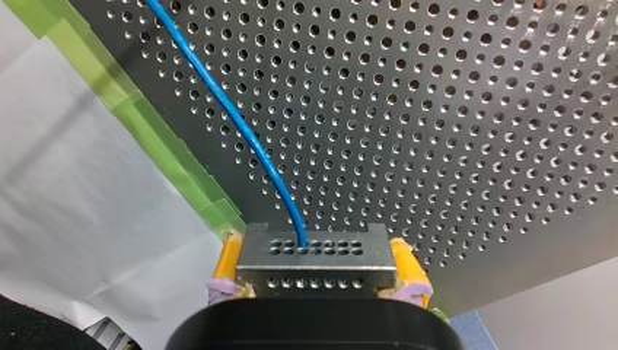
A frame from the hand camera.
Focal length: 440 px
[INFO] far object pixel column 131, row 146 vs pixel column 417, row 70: Pixel column 131, row 146
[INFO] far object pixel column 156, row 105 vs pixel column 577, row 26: Pixel column 156, row 105
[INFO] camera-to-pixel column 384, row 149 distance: 383 millimeters
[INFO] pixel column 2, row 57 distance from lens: 405 millimeters
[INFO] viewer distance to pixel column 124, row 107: 406 millimeters
